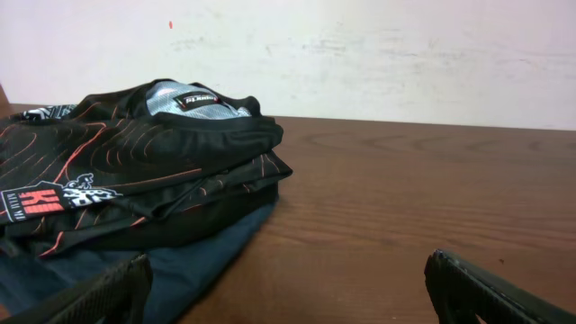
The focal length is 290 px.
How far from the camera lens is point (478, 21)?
1.719 ft

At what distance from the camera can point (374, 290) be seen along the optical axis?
10.90 inches

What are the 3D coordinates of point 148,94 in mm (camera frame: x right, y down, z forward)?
(-165, -79, 340)

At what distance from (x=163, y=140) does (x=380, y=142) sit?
390 millimetres

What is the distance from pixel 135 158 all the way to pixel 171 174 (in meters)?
0.037

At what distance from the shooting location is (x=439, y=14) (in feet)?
1.701

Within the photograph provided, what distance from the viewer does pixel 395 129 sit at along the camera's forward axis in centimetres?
59.3

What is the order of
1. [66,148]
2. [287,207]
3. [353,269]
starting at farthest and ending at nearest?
1. [287,207]
2. [353,269]
3. [66,148]

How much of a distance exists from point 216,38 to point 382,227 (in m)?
0.437

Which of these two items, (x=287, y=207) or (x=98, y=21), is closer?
(x=287, y=207)

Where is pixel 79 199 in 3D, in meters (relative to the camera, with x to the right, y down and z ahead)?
(-0.142, 0.025, 0.194)

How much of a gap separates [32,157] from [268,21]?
0.425 metres

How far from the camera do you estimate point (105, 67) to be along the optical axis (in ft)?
1.854

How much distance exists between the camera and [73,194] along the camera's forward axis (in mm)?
195

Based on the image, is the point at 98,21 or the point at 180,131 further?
the point at 98,21

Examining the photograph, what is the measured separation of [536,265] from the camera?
0.312 m

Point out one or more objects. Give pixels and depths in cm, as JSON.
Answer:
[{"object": "crumpled black orange-lined jersey", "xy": [135, 171], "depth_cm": 23.0}]

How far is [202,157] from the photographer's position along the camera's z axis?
0.264 meters
